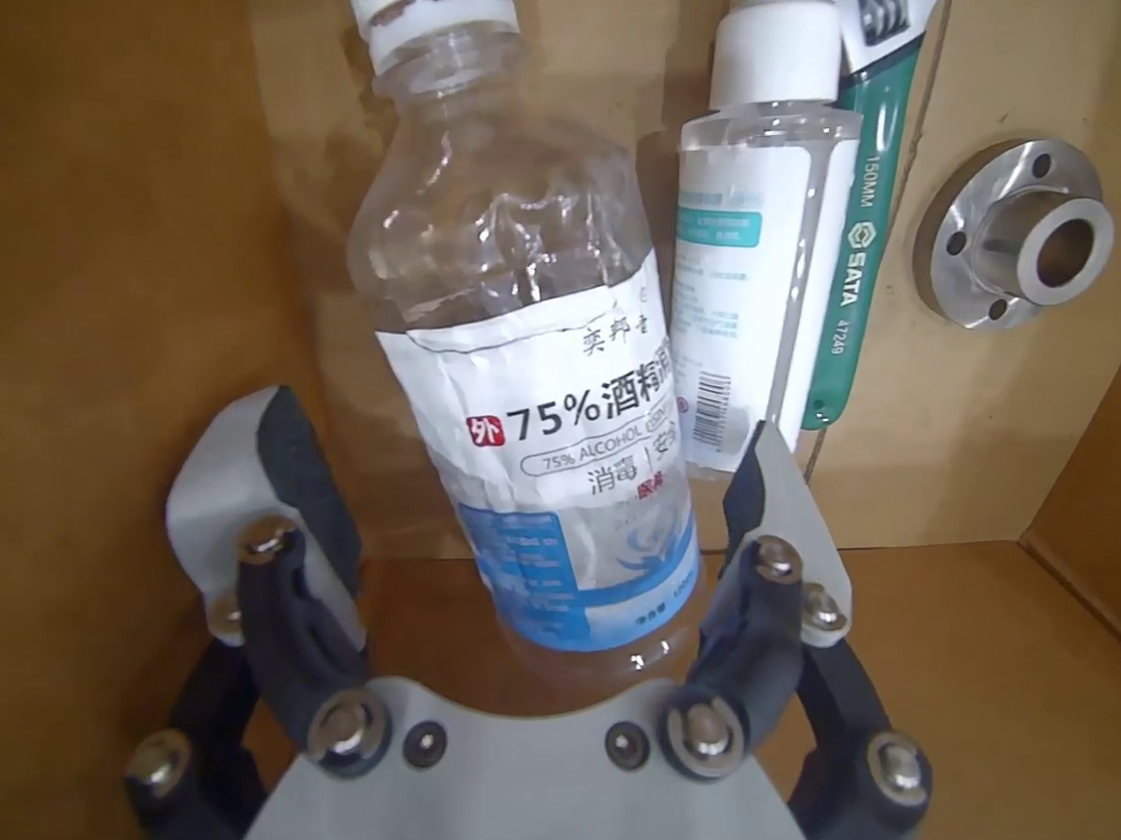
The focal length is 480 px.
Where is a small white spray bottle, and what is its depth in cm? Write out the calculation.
Location: (767, 166)
Endpoints: (681, 162), (848, 192)
Size in the image = √((848 - 681)² + (192 - 162)²) = 170 px
Actual size ≈ 3.7 cm
Depth = focal length × actual size / size in the image = 480 × 3.7 / 170 = 10.4 cm
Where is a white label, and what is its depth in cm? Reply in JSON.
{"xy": [545, 410], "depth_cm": 9.5}
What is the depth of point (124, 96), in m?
0.079
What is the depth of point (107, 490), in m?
0.078
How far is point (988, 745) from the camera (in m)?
0.128
